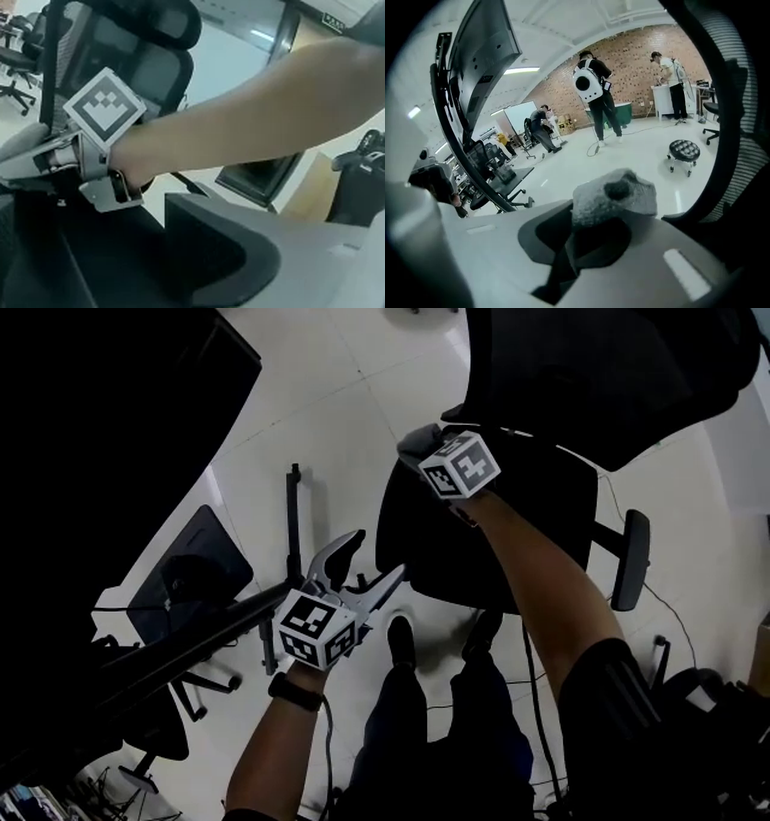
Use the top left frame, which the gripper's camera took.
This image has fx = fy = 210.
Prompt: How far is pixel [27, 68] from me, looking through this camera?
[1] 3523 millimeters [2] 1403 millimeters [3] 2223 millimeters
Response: [2]

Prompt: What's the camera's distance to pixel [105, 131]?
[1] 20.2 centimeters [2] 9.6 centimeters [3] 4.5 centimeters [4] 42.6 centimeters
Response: [1]

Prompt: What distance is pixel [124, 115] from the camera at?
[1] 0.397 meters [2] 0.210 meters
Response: [2]

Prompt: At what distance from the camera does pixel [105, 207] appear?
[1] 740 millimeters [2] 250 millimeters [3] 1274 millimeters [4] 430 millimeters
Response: [2]

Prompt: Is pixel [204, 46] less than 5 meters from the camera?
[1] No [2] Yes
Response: [2]

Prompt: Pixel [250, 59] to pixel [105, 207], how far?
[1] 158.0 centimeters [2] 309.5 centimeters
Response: [2]

